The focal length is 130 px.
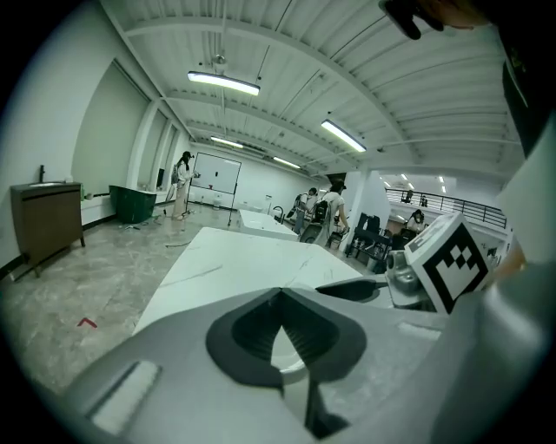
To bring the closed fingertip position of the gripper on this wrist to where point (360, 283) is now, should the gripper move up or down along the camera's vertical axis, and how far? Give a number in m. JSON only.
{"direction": "down", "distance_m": 0.029}

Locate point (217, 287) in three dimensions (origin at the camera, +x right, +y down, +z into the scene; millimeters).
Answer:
(-142, 150, 268)

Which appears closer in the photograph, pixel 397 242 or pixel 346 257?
pixel 397 242

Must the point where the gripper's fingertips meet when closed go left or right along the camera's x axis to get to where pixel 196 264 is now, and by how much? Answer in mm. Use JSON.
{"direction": "left", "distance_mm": 238}

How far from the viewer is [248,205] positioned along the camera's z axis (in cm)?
488.3

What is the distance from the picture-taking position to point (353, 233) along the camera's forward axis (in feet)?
11.722

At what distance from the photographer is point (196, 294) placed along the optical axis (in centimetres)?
22.5

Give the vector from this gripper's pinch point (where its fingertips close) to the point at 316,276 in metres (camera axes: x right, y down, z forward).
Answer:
(0.130, 0.146, 0.345)

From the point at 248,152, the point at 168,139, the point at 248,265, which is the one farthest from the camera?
the point at 248,152

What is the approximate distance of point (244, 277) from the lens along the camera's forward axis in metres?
0.337

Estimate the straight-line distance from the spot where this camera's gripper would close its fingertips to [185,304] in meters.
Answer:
0.222

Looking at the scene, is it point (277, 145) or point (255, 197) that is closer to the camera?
point (277, 145)

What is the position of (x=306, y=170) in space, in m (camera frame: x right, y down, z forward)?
(1.045, -2.026, 4.818)

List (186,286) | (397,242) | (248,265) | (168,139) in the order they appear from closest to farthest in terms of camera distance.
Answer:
(186,286) < (248,265) < (397,242) < (168,139)

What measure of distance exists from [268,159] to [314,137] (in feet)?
6.921

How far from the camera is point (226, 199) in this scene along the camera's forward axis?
186.01 inches

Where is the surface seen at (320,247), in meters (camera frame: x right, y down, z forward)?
(0.265, 0.163, 0.821)

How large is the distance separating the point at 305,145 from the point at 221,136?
294.5 cm

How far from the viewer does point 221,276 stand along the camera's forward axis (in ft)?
1.027

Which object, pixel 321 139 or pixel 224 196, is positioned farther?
pixel 224 196

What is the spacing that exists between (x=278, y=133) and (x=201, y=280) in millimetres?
4158

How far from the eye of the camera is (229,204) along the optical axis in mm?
4796

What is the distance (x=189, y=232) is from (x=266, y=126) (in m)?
3.260

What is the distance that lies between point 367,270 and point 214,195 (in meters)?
5.450

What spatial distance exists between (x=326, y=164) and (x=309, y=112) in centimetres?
268.4

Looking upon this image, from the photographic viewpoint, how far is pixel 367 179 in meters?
3.304

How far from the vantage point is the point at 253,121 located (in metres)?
2.971
